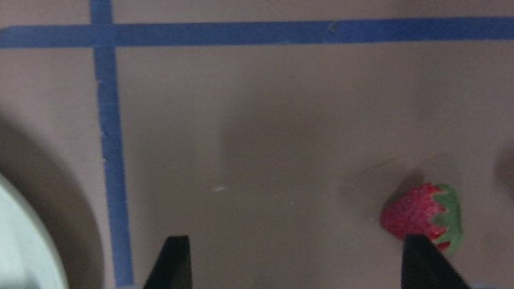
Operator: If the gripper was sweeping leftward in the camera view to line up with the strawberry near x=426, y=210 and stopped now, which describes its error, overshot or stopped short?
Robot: Overshot
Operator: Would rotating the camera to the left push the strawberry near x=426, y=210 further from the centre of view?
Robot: Yes
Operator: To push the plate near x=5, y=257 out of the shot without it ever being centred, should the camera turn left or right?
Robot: Right
